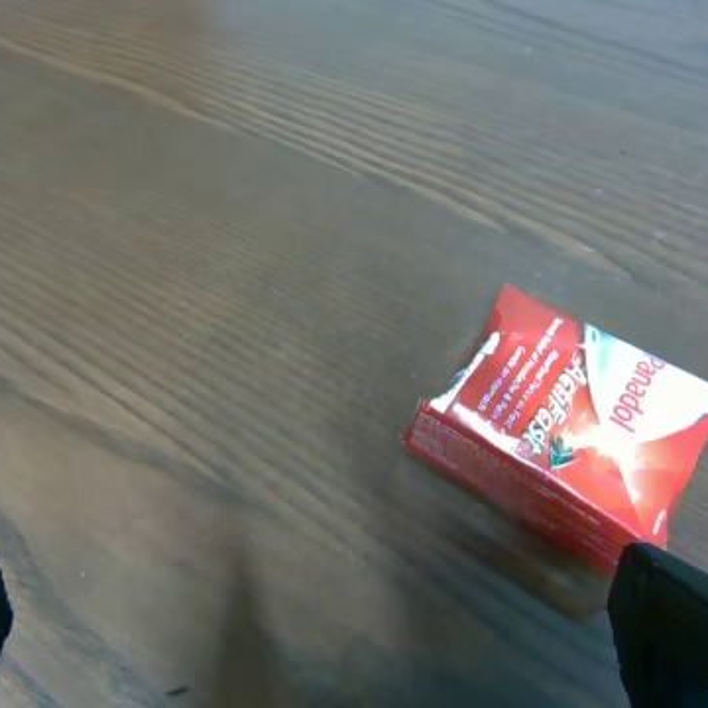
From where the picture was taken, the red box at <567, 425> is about 20.3cm away.
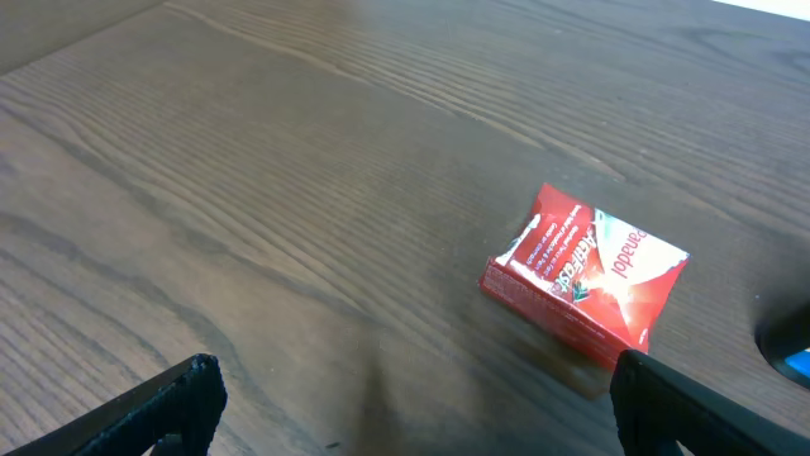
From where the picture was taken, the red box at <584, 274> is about 20.3cm away.
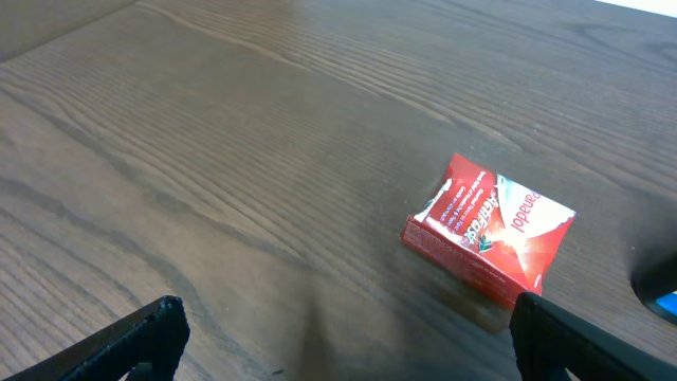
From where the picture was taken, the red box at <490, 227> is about 20.3cm away.
